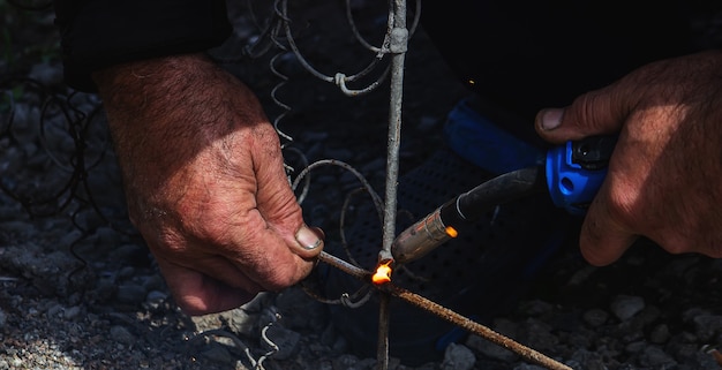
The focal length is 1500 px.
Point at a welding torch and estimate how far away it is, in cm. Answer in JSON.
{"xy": [550, 178], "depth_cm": 83.6}
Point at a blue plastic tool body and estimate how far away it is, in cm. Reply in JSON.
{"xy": [571, 180], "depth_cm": 83.1}
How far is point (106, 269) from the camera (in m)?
1.054
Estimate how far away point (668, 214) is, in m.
0.806
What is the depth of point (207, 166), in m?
0.872
